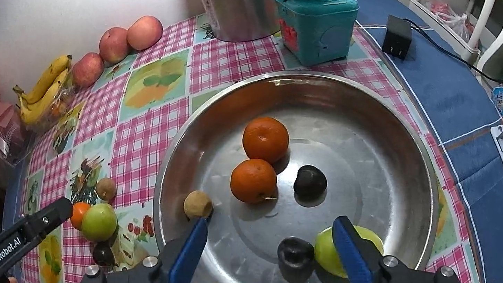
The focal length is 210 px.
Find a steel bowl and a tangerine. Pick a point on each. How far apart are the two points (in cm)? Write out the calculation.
Steel bowl: pixel (376, 165), depth ≈ 17.9 cm
Tangerine: pixel (264, 137), depth ≈ 16.9 cm
Difference in the image plane ≈ 10.5 cm
Depth difference = 17.9 - 16.9 = 1.0 cm
Distance = √(difference in the image plane² + depth difference²) = √(10.5² + 1.0²) = 10.5 cm
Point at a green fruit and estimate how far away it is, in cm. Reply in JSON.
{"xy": [100, 218], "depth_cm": 16.3}
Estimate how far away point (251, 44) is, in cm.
27.7
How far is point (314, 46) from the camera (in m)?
0.209
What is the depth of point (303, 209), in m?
0.176
